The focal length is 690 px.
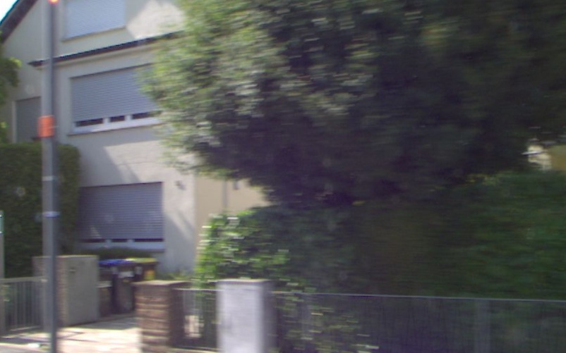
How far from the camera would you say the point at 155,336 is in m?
8.60

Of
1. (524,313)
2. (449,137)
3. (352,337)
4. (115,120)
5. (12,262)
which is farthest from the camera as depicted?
(115,120)

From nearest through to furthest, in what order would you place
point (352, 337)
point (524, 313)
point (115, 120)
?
point (524, 313) < point (352, 337) < point (115, 120)

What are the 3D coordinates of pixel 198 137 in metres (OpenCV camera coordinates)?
(-0.97, -0.42, 7.97)

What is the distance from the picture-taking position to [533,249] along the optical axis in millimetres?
6886

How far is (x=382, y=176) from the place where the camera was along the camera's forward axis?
7439 millimetres

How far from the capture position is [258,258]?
8.38 meters

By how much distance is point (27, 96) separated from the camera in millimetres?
21220

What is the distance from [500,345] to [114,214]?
1265 centimetres

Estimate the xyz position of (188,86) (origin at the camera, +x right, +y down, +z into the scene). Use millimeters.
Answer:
(-1002, -912, 7466)

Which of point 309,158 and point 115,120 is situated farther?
point 115,120

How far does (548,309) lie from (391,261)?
1.68 m

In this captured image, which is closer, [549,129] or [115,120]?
[549,129]

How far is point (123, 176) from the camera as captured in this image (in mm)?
17424

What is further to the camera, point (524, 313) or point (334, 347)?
point (334, 347)

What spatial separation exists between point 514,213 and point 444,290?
1.05 meters

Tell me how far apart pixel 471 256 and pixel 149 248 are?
11.2m

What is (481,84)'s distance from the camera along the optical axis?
23.4 ft

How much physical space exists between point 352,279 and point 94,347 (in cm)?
434

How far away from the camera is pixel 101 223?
705 inches

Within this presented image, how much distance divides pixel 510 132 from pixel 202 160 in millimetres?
3616

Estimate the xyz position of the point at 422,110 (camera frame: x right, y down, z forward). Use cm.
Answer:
(150, -68, 760)

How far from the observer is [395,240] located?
7601 mm
